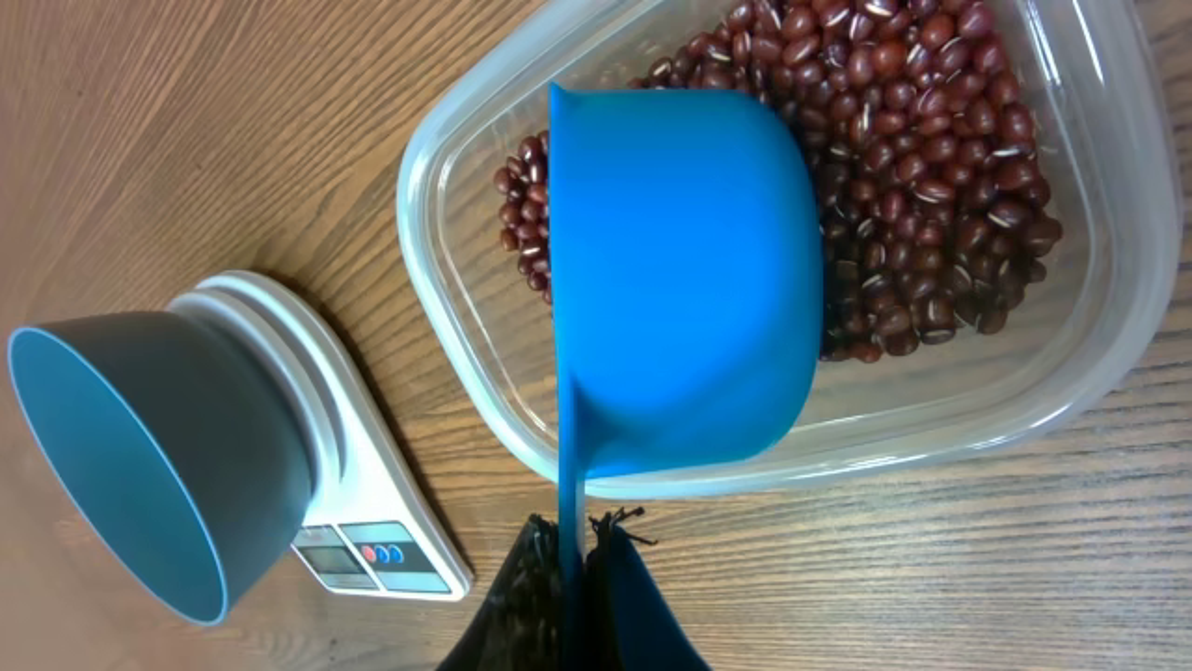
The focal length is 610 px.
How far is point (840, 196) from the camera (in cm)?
15.1
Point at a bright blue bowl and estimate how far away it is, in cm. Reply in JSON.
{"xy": [159, 418], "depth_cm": 24.3}
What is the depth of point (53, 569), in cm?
86.1
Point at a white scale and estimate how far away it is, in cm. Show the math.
Pixel: (375, 548)
Edge pixels: (223, 274), (402, 597)
Span in pixels = √((402 − 223)² + (597 − 274)²) = 369 px
Actual span ≈ 21.6 cm
Depth = focal length × actual span / span in pixels = 610 × 21.6 / 369 = 35.7 cm
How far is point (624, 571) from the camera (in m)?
0.073
